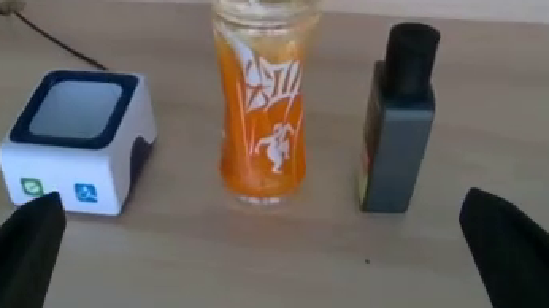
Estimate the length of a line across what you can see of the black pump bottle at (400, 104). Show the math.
Actual size ≈ 14.0 cm
Opposite edges: (392, 212), (407, 22)
Apparent size = √((407 - 392)² + (212 - 22)²) = 191 px
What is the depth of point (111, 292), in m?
0.37
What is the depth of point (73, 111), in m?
0.41
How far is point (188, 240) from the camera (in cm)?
39.9
